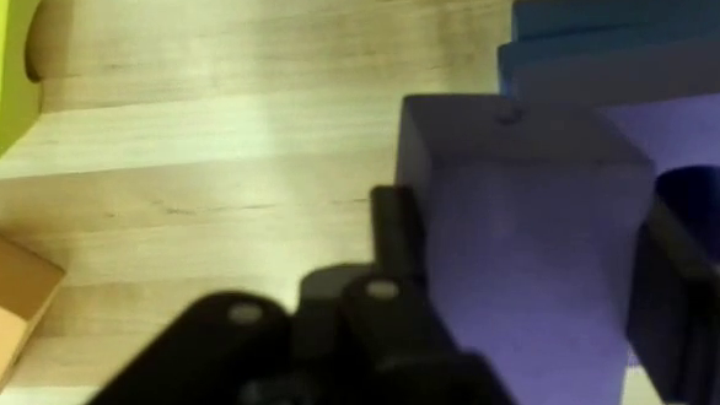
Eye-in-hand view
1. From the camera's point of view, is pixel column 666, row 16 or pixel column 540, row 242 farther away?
pixel column 666, row 16
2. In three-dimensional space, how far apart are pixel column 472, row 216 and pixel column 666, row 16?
0.167 m
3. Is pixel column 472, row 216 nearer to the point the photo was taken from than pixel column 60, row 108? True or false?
true
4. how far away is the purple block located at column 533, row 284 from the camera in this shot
0.155 m
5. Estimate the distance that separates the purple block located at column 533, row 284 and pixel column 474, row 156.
0.025 m
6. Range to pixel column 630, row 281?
0.158 m
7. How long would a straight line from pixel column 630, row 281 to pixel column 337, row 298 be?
0.057 m
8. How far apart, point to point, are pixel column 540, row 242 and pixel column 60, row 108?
0.245 m
